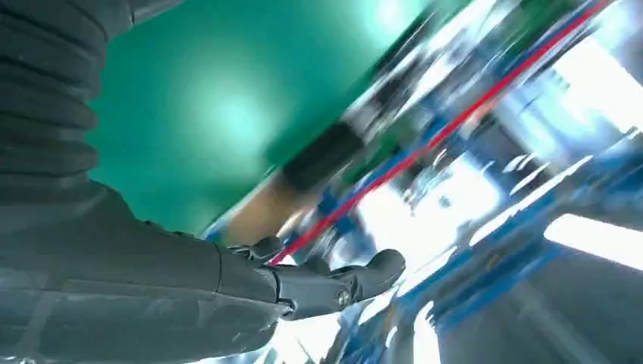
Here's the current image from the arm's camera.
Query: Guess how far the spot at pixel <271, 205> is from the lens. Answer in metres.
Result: 1.001 metres.
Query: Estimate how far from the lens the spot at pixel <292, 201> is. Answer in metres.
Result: 0.999 metres.
